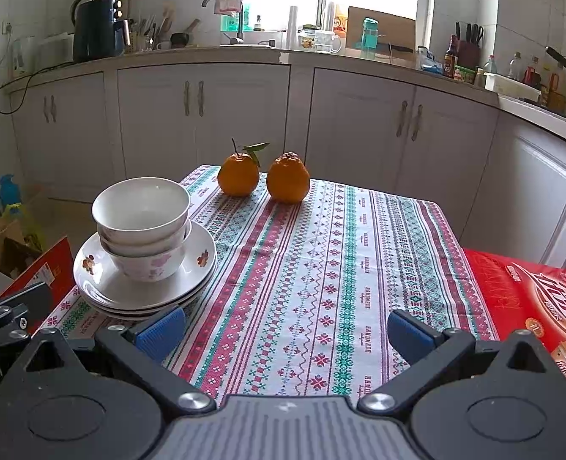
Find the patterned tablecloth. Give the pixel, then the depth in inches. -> [324, 269], 17.0 in
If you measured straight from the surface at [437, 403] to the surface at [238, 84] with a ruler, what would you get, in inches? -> Approximately 47.4 in.
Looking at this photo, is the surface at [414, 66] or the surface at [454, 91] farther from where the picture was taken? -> Looks like the surface at [414, 66].
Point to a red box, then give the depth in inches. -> [552, 311], 14.8 in
